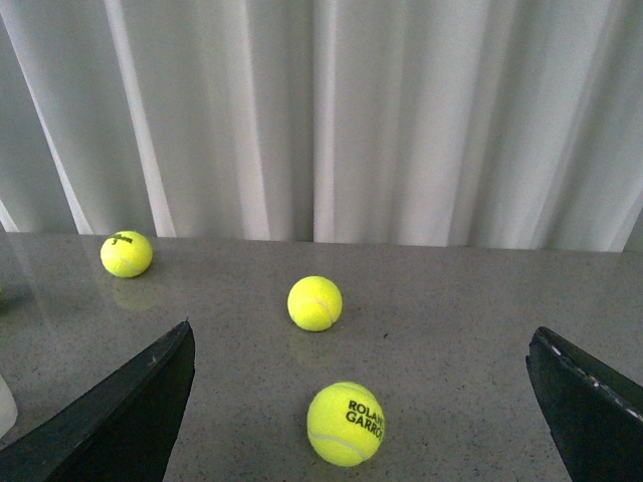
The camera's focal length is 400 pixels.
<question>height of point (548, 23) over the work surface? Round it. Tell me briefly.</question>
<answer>It's 34 centimeters up.</answer>
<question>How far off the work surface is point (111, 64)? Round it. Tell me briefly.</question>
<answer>It's 29 centimeters up.</answer>
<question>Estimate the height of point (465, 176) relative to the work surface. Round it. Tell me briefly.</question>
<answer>It's 12 centimeters up.</answer>
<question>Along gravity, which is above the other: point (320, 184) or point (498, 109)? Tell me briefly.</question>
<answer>Point (498, 109) is higher.</answer>
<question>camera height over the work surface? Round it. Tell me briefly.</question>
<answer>It's 34 centimeters up.</answer>
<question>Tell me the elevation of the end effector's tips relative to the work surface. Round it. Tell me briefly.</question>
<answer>The drop is 27 centimeters.</answer>
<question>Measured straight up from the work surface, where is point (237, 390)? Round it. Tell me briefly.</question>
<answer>It's 0 centimeters up.</answer>
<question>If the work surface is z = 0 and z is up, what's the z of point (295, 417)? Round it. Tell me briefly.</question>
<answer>It's 0 centimeters up.</answer>
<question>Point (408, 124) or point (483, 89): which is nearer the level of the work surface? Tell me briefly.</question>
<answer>Point (408, 124) is lower.</answer>
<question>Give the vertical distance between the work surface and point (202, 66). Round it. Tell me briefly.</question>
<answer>Its height is 28 centimeters.</answer>
